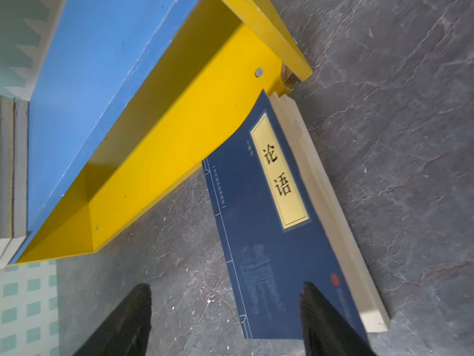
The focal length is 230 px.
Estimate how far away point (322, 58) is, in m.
0.211
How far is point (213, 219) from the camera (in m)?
0.281
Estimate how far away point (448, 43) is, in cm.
15.6
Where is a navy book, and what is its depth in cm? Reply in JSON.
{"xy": [275, 243], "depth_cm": 20.6}
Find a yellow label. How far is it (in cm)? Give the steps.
Pixel: (289, 204)
Endpoints: (258, 121), (296, 224)
Size in the image = sqrt((296 - 258)**2 + (224 - 121)**2) = 110 px
Actual size ~ 9.3 cm
Distance from the camera = focal length * actual size / size in the image = 230 * 9.3 / 110 = 19.4 cm
